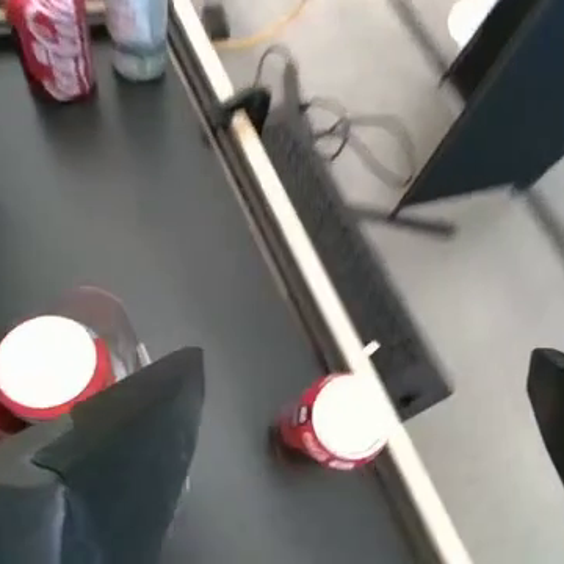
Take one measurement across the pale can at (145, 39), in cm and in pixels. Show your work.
True size ≈ 5.0 cm
Edges: (113, 41), (166, 39)
Apparent size = √((166 - 113)² + (41 - 39)²) = 53 px
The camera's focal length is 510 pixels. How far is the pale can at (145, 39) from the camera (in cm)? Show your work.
Distance from the camera = focal length · true size / apparent size = 510 · 5.0 / 53 = 48.1 cm
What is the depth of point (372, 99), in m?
1.78
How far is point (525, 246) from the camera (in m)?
1.68
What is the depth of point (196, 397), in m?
0.10
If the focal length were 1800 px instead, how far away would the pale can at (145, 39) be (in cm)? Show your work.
Distance from the camera = focal length · true size / apparent size = 1800 · 5.0 / 53 = 169.8 cm
